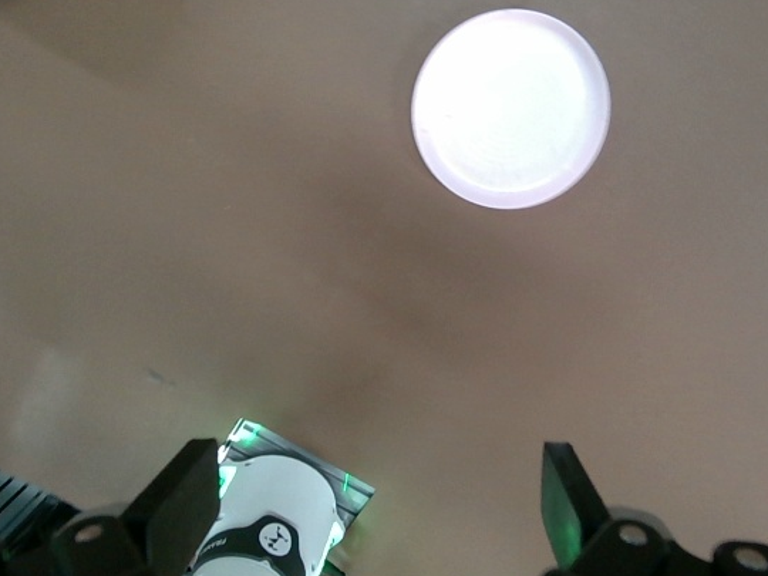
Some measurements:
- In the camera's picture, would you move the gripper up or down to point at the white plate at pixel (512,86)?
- Up.
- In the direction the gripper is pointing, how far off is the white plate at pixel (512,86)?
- 38.6cm.
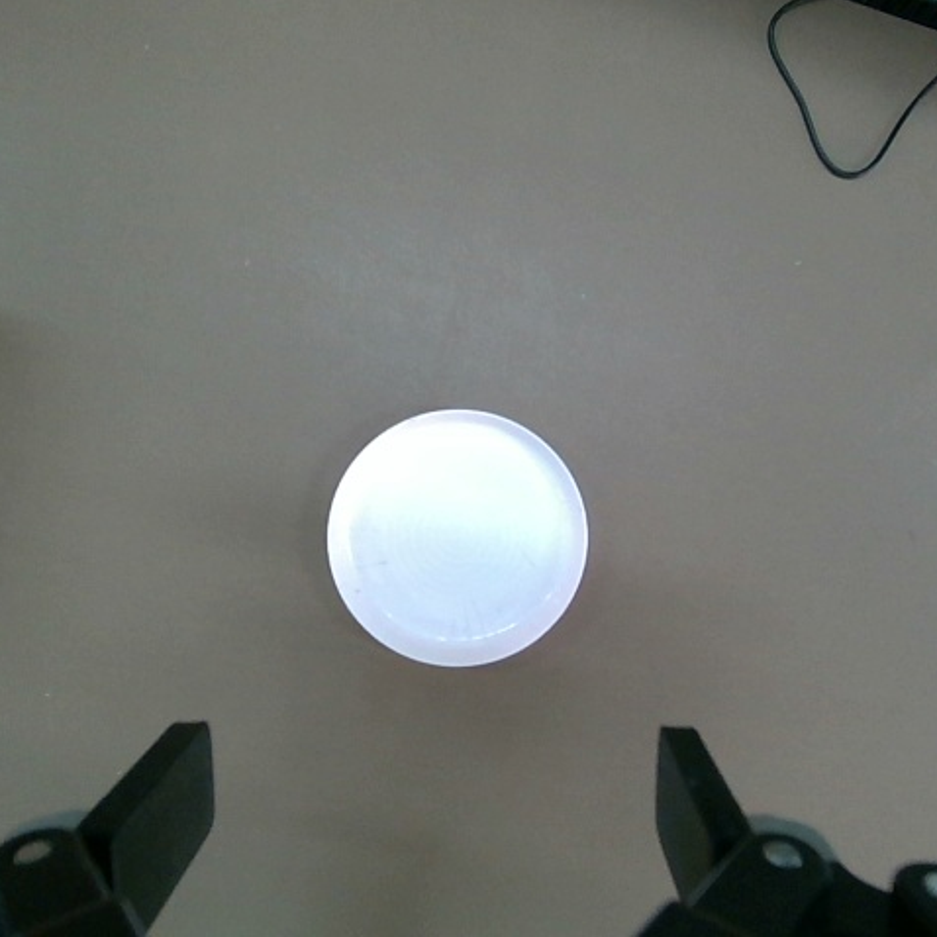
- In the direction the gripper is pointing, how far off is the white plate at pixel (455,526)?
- 38.8cm.
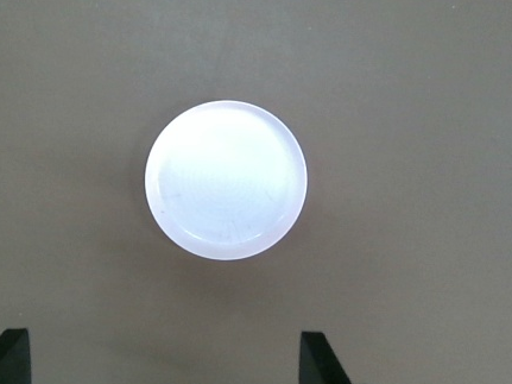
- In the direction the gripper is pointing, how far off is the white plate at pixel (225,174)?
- 37.9cm.
